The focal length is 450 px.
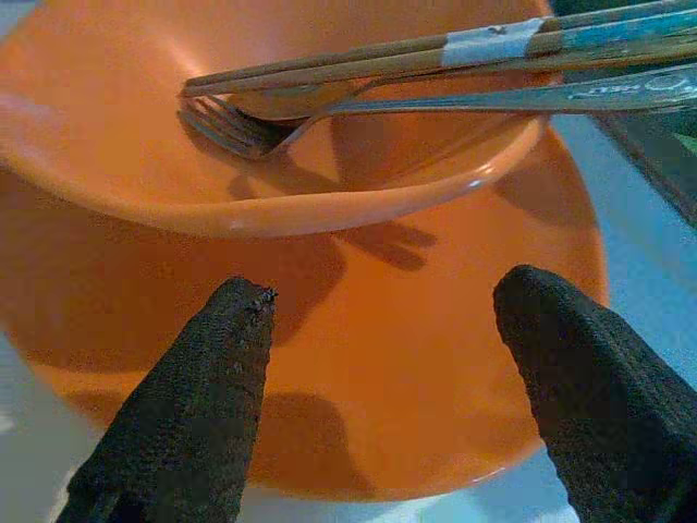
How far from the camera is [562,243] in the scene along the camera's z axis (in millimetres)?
170

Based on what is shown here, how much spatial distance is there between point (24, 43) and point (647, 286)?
0.731 ft

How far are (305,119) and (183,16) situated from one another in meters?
0.07

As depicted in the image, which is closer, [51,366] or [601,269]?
[51,366]

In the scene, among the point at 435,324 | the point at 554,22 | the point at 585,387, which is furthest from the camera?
the point at 435,324

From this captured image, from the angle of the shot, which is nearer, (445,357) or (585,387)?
(585,387)

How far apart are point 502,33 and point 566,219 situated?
0.08 meters

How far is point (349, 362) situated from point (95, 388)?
0.07 m

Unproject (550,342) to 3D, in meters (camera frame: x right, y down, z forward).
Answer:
(0.037, 0.015, 0.082)

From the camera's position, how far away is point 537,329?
0.284ft

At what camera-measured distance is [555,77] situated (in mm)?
123

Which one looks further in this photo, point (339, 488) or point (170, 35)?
point (170, 35)

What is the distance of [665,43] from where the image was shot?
4.30 inches

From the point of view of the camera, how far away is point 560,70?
0.401 ft

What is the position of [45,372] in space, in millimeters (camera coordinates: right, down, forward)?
(-85, 30, 121)

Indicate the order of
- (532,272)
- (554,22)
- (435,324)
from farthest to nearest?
(435,324), (554,22), (532,272)

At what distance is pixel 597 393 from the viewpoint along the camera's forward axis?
0.225 ft

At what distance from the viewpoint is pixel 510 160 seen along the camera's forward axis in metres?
0.10

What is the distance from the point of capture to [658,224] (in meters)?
0.18

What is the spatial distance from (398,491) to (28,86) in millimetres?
148

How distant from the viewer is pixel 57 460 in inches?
4.77

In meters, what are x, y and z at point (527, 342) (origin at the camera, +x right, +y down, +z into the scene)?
(0.036, 0.016, 0.090)

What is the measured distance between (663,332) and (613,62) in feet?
0.32
